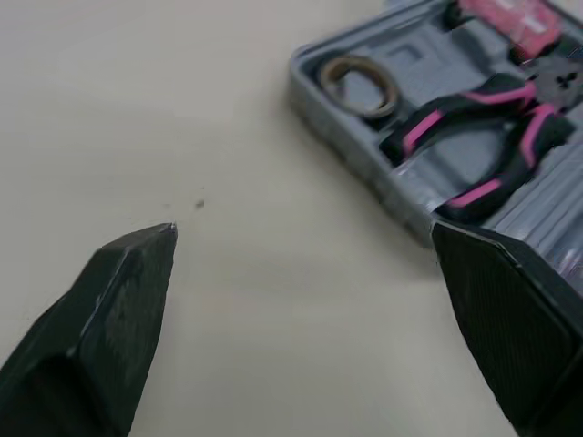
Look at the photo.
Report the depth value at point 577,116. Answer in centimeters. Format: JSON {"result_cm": 18.4}
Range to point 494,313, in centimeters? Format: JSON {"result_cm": 7.0}
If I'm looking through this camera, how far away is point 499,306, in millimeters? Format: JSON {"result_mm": 69}
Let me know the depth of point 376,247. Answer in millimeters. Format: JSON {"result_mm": 145}
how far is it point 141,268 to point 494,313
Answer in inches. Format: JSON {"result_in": 2.8}
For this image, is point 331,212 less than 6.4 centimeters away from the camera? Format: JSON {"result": false}
